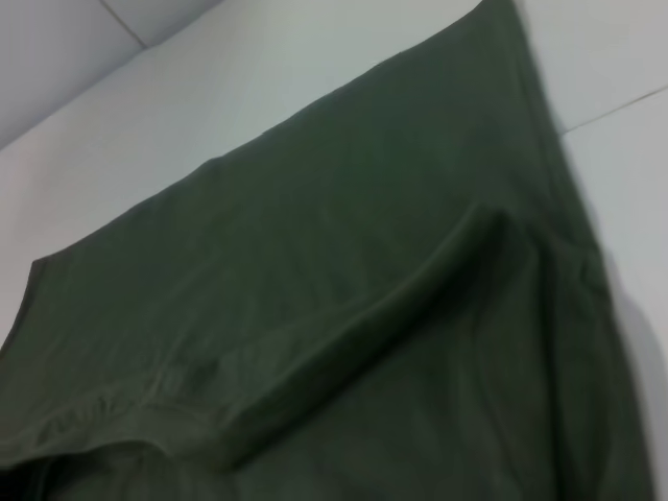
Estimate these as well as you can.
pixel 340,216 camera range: 419 millimeters.
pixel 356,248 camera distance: 388 millimeters.
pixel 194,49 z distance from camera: 849 millimeters.
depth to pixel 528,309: 290 millimeters.
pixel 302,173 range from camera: 483 millimeters.
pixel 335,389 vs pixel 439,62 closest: Pixel 335,389.
